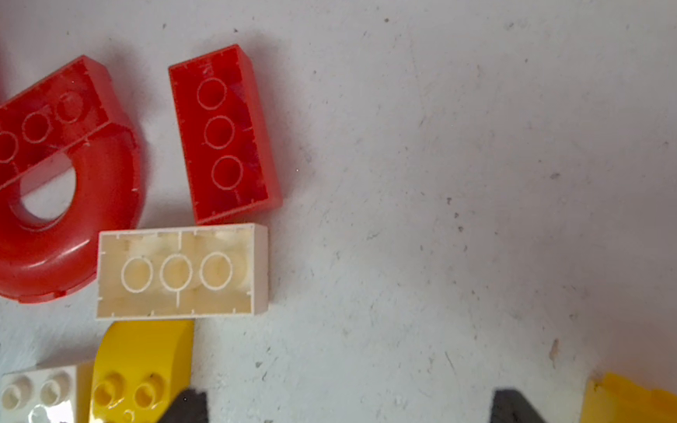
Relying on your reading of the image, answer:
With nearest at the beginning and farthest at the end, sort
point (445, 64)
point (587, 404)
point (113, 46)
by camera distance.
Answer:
1. point (587, 404)
2. point (445, 64)
3. point (113, 46)

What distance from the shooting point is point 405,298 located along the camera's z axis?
0.718 feet

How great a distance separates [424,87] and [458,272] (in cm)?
7.4

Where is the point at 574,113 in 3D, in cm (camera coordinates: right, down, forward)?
(9.8, -3.9, 21.4)

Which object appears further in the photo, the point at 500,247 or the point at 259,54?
the point at 259,54

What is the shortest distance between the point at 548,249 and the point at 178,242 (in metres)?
0.148

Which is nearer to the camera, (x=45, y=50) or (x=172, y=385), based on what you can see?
(x=172, y=385)

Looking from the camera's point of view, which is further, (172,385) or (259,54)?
(259,54)

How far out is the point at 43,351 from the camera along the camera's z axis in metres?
0.242

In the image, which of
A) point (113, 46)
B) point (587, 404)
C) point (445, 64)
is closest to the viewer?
point (587, 404)

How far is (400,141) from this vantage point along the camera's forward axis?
0.224 meters

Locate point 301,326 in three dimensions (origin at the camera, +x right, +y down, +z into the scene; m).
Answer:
(-0.015, 0.042, 0.225)

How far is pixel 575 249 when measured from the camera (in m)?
0.210

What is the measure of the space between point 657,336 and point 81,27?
285 millimetres

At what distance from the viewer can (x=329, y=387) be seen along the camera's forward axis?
221 millimetres

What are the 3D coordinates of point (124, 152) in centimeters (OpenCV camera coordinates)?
(-9.6, -2.6, 23.4)

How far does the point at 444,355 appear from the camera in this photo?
0.215 metres

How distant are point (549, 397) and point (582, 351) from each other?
0.020 m

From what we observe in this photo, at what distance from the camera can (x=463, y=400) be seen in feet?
0.698

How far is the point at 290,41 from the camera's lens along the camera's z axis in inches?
9.29

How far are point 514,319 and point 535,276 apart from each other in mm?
18

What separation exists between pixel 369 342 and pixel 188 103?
0.119m

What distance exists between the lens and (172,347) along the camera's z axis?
215mm
